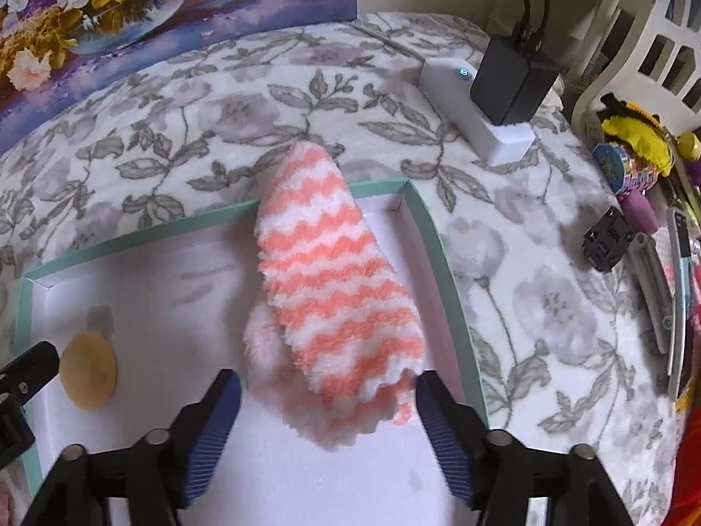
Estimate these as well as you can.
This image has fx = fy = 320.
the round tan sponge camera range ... 155 millimetres
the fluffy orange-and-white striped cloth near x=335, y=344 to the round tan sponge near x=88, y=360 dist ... 156 millimetres
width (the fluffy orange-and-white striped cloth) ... 69 millimetres
